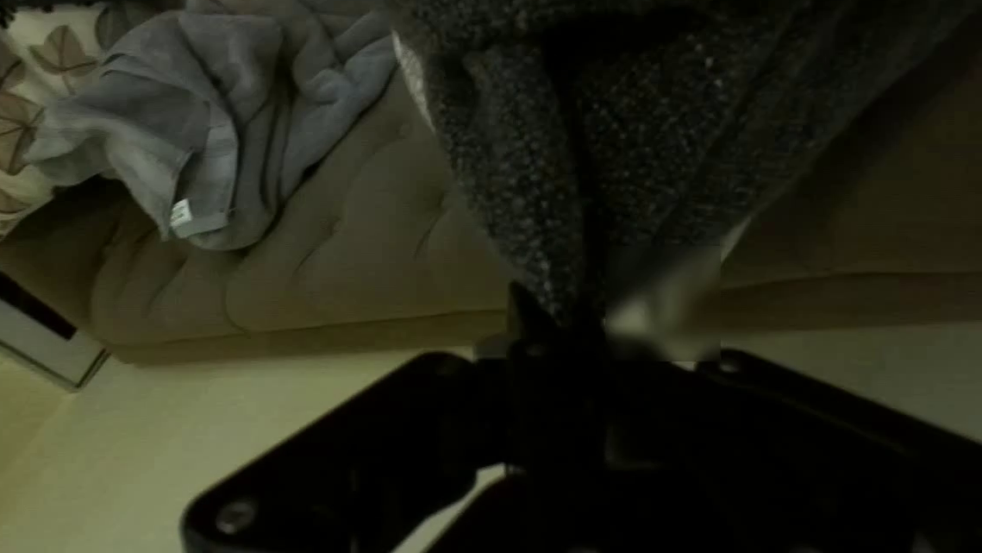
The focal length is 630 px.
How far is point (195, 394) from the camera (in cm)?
95.9
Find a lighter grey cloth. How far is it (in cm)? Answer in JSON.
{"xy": [225, 97], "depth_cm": 71.7}
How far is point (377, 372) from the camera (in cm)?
76.6
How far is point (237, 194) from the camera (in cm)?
70.7
